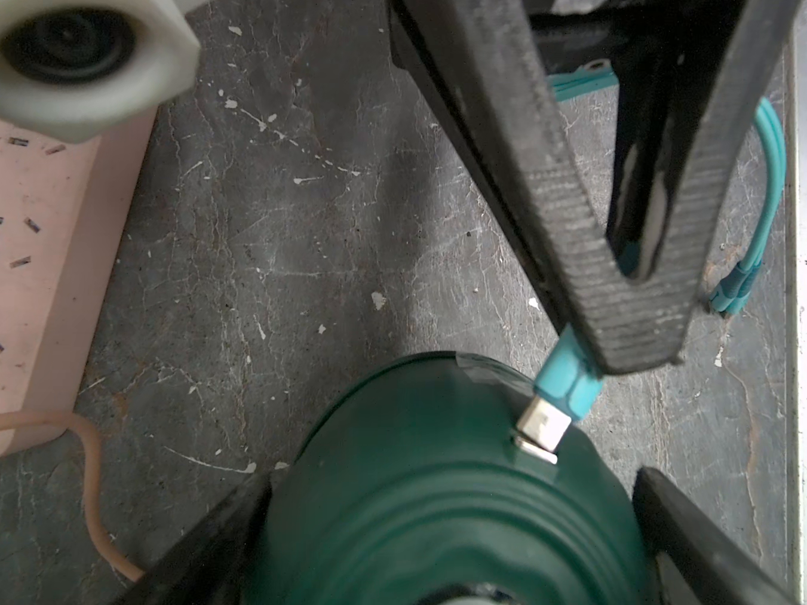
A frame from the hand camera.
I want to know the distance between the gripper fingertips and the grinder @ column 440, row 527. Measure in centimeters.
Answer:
3.3 cm
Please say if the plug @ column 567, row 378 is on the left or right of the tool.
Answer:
Right
